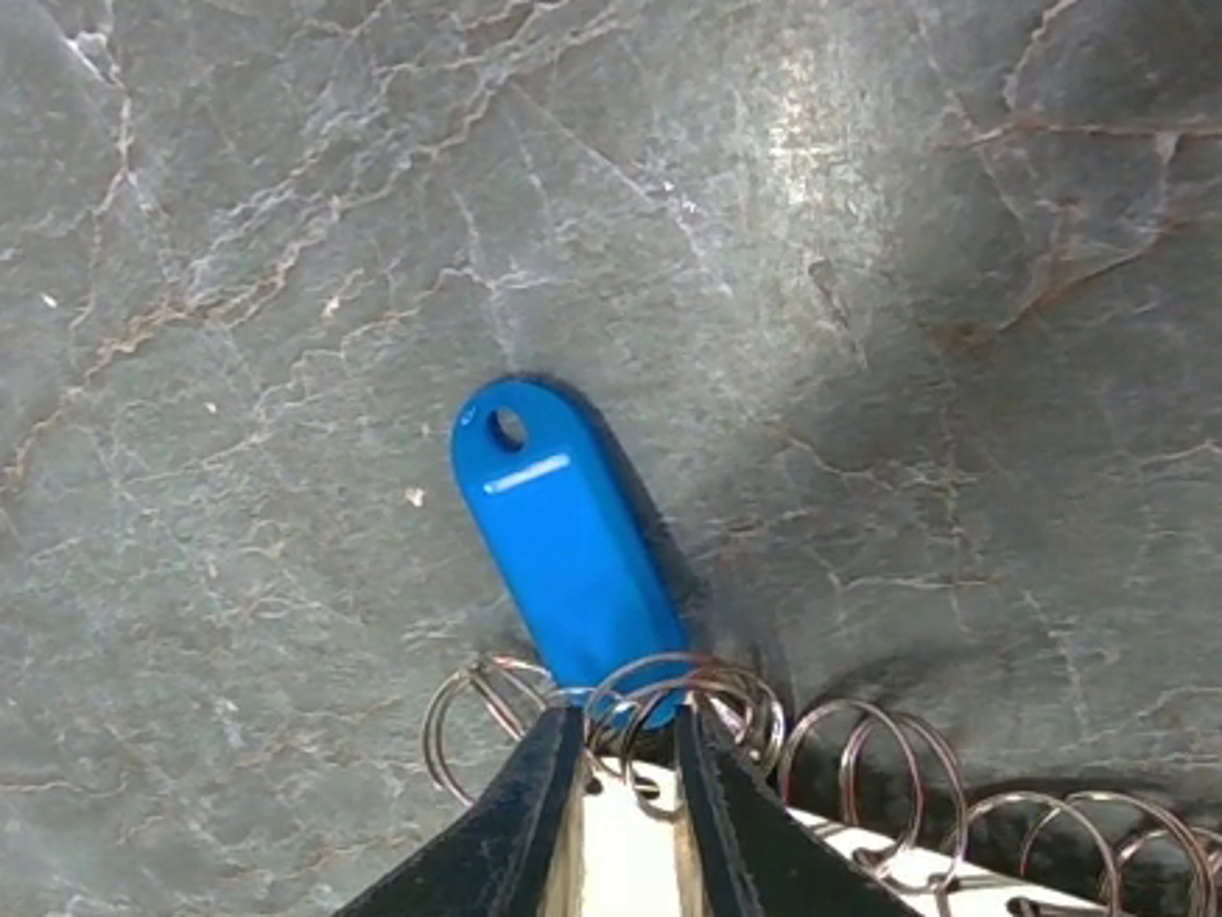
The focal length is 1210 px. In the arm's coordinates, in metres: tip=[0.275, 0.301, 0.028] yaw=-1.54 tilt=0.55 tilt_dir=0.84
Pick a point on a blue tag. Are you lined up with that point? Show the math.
Blue tag: at (529, 454)
Where the gripper would land: (651, 708)
Offset right in the picture ~ -0.018 m
Offset up in the picture ~ 0.032 m
Picture right, in the arm's axes = (cos(yaw), sin(yaw)) = (cos(-1.54), sin(-1.54)) = (0.031, -1.000)
Picture up, in the arm's axes = (-sin(yaw), cos(yaw)) = (1.000, 0.031)
Move = offset right * picture right + offset up * picture up = -0.018 * (0.031, -1.000) + 0.032 * (1.000, 0.031) = (0.031, 0.019) m
Goal = tip + move = (0.275, 0.301) + (0.031, 0.019) = (0.306, 0.320) m
Length of the move = sqrt(0.031**2 + 0.019**2) = 0.036 m
Lined up (within 0.02 m)? 0.036 >= 0.02, so no
